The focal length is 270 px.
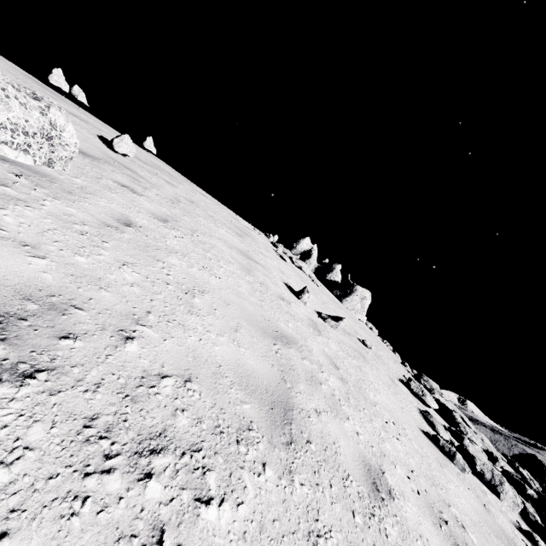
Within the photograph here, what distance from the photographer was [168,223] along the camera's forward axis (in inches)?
210

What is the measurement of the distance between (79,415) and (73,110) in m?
11.2

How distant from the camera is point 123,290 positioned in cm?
243

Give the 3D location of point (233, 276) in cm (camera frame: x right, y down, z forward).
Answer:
(-75, 7, 518)

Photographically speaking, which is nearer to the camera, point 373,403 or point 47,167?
point 47,167

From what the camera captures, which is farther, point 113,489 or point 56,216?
point 56,216

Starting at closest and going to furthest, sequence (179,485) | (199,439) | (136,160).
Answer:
(179,485) → (199,439) → (136,160)

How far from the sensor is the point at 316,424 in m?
2.73

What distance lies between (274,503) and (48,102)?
4.92m

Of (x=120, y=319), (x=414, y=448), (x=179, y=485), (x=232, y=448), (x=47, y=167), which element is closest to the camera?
(x=179, y=485)

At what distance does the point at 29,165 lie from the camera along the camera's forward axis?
11.0 feet

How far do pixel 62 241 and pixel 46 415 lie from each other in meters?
1.82

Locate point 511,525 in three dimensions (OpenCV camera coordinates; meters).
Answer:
(3.81, 4.05, 4.37)

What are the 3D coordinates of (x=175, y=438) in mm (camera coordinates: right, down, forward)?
(-538, 910, 1505)

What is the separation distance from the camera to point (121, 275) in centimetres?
262

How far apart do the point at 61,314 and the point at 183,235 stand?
3705 mm

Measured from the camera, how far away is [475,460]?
5383mm

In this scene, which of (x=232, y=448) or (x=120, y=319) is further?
(x=120, y=319)

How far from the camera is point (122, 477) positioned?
117 centimetres

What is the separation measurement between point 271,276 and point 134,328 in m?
6.14

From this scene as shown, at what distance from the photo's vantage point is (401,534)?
2.18 metres

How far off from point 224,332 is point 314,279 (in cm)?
1615

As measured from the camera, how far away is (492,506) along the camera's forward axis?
453 cm
